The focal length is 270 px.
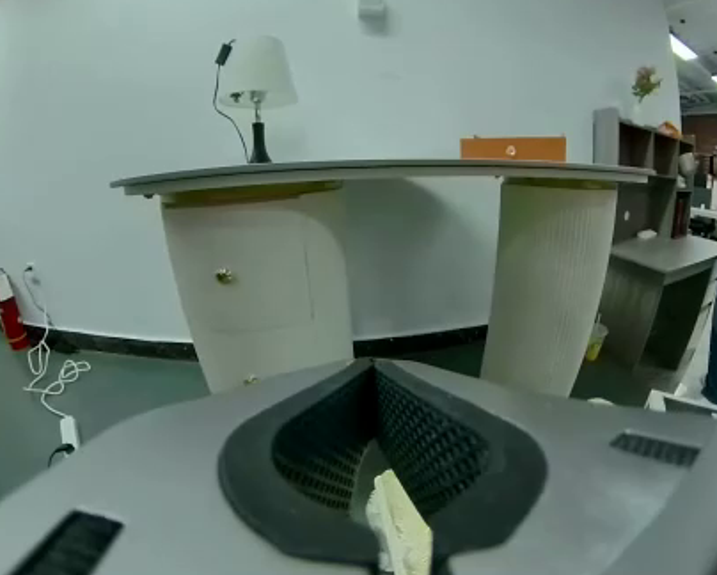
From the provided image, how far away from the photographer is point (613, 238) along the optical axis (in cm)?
94.7

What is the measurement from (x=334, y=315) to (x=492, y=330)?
44.3 cm

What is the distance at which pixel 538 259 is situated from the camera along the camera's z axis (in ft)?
1.657

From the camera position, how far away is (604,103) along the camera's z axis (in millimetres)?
732

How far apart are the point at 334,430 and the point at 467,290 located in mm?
1040

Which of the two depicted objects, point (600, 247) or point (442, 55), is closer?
point (600, 247)

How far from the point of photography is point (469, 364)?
102.6 centimetres

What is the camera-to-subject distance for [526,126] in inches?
30.73

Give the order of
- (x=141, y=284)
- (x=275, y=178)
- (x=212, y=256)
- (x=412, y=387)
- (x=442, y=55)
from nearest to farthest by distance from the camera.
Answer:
(x=412, y=387), (x=275, y=178), (x=212, y=256), (x=442, y=55), (x=141, y=284)

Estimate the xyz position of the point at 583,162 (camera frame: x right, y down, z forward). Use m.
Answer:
(0.962, -0.491, 0.842)

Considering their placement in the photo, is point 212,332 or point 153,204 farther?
point 153,204

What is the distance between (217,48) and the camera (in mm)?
619

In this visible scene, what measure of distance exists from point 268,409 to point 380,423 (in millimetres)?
49

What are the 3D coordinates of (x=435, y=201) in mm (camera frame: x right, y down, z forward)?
(269, -294, 871)

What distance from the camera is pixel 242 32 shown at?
1.980ft

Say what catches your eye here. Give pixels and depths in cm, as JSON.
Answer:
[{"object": "white desk", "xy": [251, 281], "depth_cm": 42.3}]

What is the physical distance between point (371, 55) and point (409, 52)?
0.131m

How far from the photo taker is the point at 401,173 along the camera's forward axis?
1.146ft
